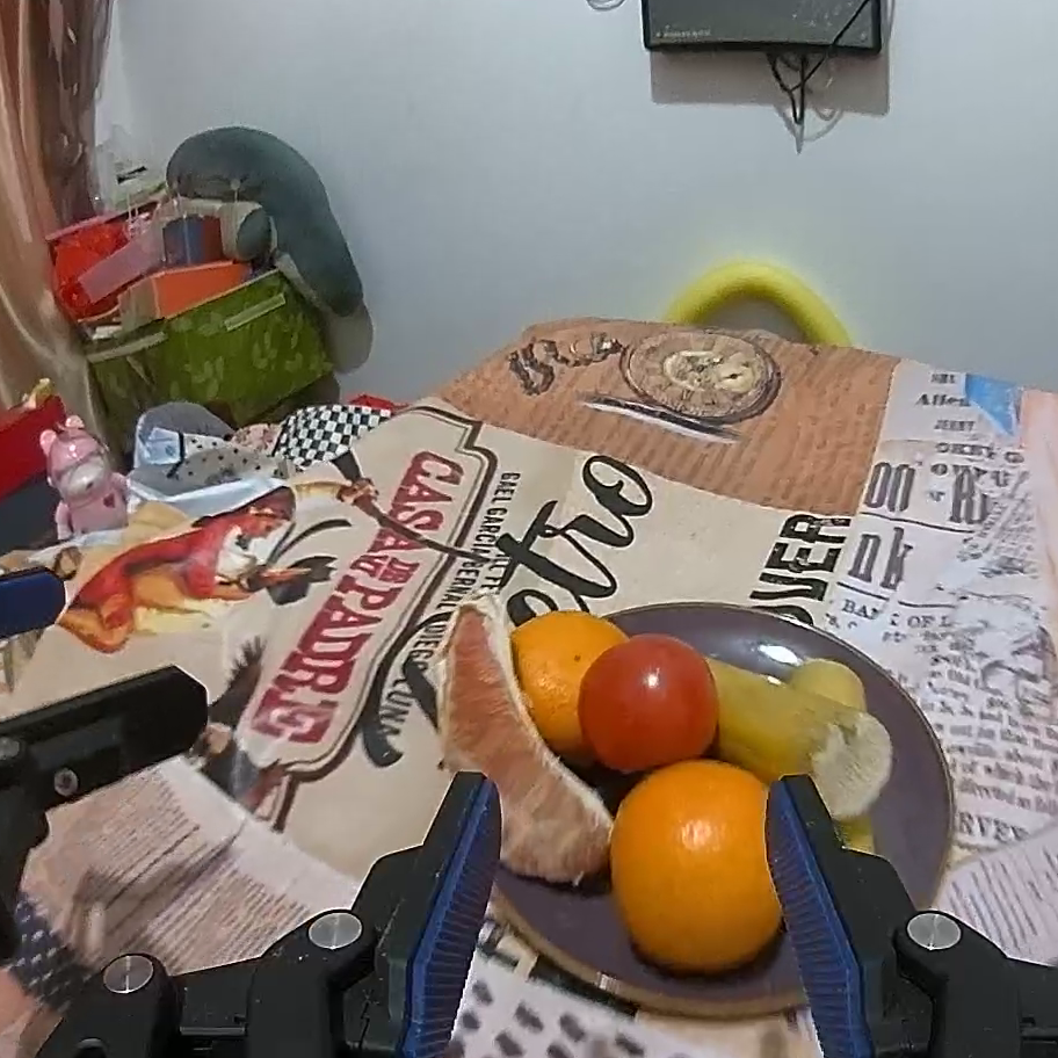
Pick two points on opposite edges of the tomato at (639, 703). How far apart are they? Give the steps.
Actual span ≈ 4.7 cm
Endpoints: (579, 719), (715, 685)
Apparent span = √((715 - 579)² + (719 - 685)²) = 140 px
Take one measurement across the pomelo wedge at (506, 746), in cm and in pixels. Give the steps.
Actual span ≈ 9.9 cm
Endpoints: (450, 636), (574, 881)
Apparent span = √((574 - 450)² + (881 - 636)²) = 275 px
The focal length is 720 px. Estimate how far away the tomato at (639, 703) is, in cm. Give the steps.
Distance from the camera = focal length × actual span / apparent span = 720 × 4.7 / 140 = 24.2 cm
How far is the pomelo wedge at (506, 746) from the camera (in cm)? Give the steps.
Distance from the camera = focal length × actual span / apparent span = 720 × 9.9 / 275 = 25.9 cm
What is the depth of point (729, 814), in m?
0.202
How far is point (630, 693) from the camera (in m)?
0.230
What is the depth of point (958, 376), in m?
0.532
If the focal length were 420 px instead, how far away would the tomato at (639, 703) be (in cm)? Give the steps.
Distance from the camera = focal length × actual span / apparent span = 420 × 4.7 / 140 = 14.1 cm
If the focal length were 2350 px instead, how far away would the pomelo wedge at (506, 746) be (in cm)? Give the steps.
Distance from the camera = focal length × actual span / apparent span = 2350 × 9.9 / 275 = 84.6 cm
